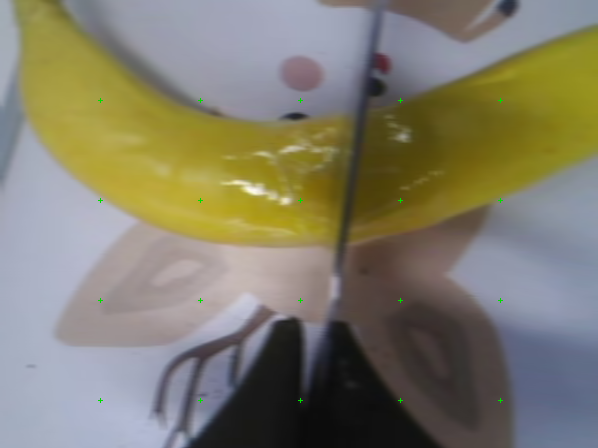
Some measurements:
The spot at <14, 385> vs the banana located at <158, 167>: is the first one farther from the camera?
Yes.

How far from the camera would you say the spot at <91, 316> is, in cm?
18

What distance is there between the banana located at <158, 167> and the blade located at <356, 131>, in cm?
5

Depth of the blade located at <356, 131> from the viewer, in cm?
13

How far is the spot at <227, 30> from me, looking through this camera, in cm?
17

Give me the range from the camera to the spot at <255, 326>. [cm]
17

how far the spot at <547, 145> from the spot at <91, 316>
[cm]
14

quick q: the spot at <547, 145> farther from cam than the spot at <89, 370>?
No.

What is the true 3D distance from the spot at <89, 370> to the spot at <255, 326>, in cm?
5

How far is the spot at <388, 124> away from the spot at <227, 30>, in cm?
7

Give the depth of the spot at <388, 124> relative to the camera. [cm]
14

